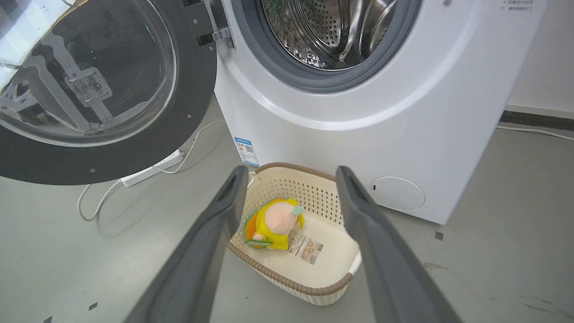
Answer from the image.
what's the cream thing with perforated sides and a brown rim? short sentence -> It's a basket.
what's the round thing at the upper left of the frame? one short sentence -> It's the open door of a front-loading washing machine.
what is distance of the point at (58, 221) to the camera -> Along the camera's viewing axis, the point at (58, 221) is 77.1 cm out.
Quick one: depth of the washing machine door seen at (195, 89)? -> Relative to the camera, the washing machine door seen at (195, 89) sits at a depth of 48.1 cm.
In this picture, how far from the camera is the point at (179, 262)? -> From where the picture was taken, the point at (179, 262) is about 6.4 cm away.
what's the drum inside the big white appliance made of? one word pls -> Metal
